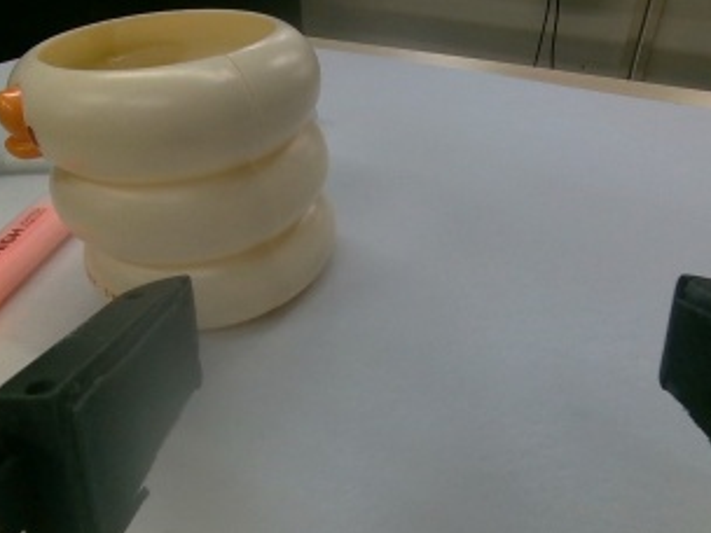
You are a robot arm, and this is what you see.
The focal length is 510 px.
From the lens, pixel x=169, y=143 is about 5.8 inches away.
Depth comparison of pixel x=108, y=115 and pixel x=244, y=202: the farther is pixel x=244, y=202.
Seen from the camera, of pixel x=391, y=291 and pixel x=410, y=480 the further one is pixel x=391, y=291.
